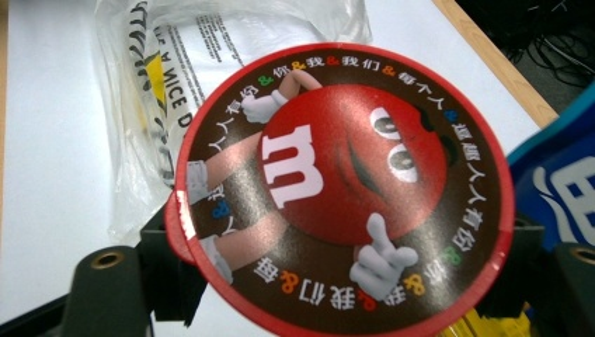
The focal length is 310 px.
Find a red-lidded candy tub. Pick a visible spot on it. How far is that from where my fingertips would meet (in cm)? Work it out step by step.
Where the fingertips would meet: pixel (321, 186), depth ≈ 11.2 cm
Red-lidded candy tub: pixel (343, 186), depth ≈ 5.1 cm
Ahead = object depth − fingertip depth = 5.1 − 11.2 = -6.1 cm
Right of the fingertips ≈ -0.1 cm
Down from the fingertips ≈ -0.4 cm
Distance = √(ahead² + right² + down²) = √((-6.1)² + (-0.1)² + (-0.4)²) = 6.1 cm
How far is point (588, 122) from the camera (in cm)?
12.5
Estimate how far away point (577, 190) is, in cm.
12.7
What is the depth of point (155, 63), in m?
0.292
